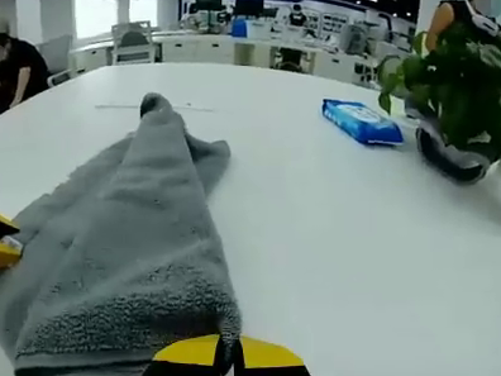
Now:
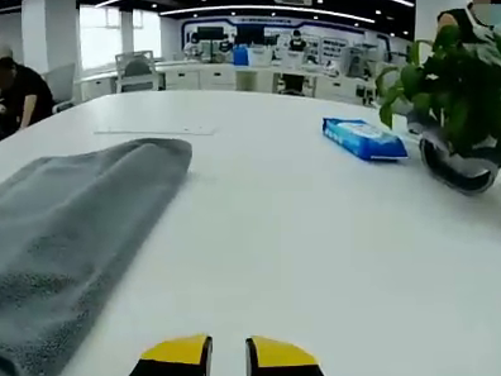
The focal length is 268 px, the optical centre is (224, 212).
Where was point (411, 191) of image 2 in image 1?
[405, 178]
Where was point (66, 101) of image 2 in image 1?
[61, 72]
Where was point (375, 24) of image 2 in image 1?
[377, 3]
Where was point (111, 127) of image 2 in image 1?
[109, 101]
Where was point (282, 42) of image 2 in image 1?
[282, 15]
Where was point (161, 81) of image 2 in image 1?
[157, 51]
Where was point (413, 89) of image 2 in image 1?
[413, 78]
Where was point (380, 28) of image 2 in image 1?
[382, 7]
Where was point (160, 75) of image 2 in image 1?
[156, 45]
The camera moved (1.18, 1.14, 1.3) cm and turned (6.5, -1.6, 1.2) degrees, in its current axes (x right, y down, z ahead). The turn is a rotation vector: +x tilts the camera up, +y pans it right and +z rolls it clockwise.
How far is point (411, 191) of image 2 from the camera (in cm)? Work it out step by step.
In image 1: (405, 178)
Lens distortion: too large to triangulate
Depth by eye ≈ 32.5 cm
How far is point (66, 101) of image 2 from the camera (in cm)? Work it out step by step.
In image 1: (61, 72)
Lens distortion: too large to triangulate
Depth by eye ≈ 182.4 cm
